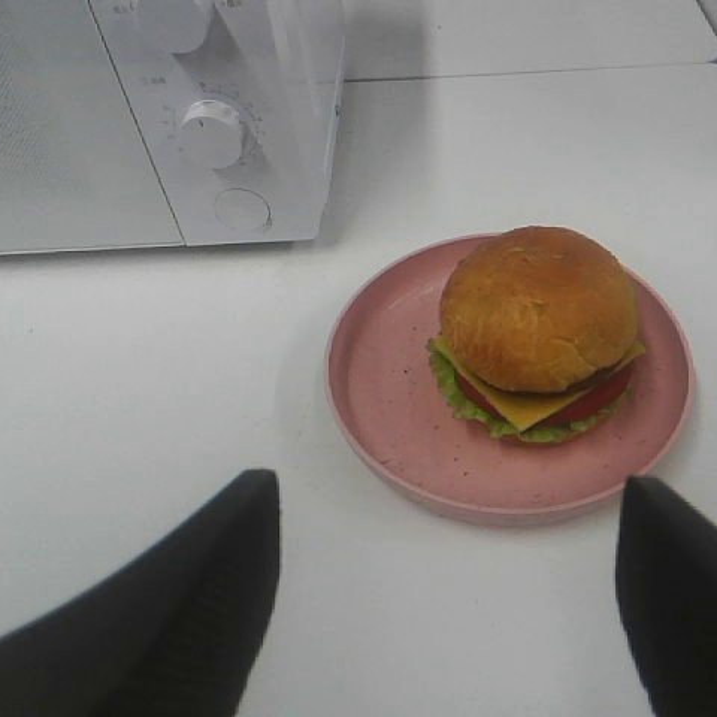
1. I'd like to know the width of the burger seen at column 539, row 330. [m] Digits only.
0.103
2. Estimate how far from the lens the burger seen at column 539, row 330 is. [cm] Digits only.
34.6
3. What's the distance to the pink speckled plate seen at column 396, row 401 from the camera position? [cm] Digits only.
42.8
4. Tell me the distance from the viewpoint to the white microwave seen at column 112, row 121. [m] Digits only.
0.434
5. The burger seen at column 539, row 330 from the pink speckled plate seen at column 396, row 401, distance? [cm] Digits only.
11.7
